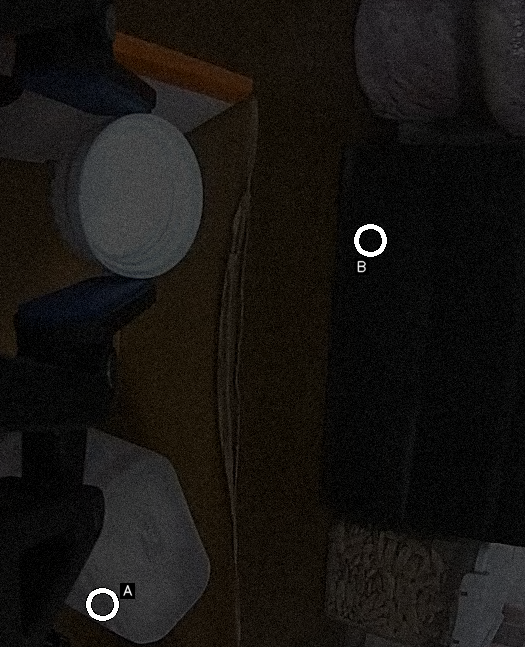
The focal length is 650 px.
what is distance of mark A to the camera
Approximately 187 millimeters.
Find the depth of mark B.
Approximately 429 millimeters.
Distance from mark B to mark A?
Approximately 307 millimeters.
